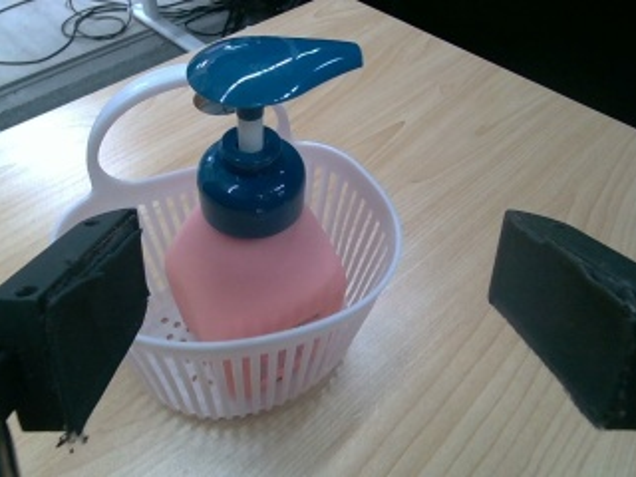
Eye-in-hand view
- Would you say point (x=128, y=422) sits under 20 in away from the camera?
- Yes
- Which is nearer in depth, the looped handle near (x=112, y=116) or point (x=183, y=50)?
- The looped handle near (x=112, y=116)
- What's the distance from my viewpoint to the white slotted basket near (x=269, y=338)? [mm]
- 147 mm
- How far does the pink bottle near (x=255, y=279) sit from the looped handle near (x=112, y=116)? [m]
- 0.083 m
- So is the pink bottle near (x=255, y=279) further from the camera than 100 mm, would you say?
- Yes
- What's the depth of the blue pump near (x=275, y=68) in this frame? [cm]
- 11.4 cm
